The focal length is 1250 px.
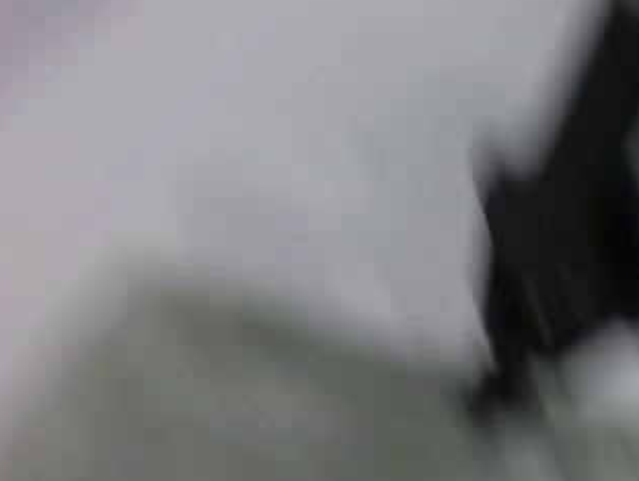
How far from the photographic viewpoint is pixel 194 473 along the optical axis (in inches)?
14.11

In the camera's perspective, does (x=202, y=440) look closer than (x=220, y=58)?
Yes

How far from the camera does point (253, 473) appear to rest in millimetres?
359

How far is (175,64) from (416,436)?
17.9 cm

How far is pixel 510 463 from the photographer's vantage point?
0.367 m

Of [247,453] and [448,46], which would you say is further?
[448,46]

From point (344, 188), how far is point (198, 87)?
71 millimetres

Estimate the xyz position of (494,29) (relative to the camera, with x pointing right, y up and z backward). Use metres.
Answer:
(0.071, 0.086, -0.501)

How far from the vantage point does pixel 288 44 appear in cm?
48.3

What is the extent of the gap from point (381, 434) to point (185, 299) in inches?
2.98

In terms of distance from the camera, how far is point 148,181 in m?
0.427

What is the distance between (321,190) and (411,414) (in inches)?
3.68

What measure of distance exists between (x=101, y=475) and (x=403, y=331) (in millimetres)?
100

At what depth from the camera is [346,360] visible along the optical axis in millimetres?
386

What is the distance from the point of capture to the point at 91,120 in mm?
444

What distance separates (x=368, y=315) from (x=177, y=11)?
16.3 cm

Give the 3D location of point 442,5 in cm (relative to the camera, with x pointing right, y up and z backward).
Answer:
(5.1, 9.7, -50.8)

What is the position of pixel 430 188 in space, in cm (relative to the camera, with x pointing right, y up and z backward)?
(3.9, 1.8, -43.7)

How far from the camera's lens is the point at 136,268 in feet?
1.322

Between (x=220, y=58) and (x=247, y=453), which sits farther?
(x=220, y=58)

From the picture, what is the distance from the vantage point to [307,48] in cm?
48.3
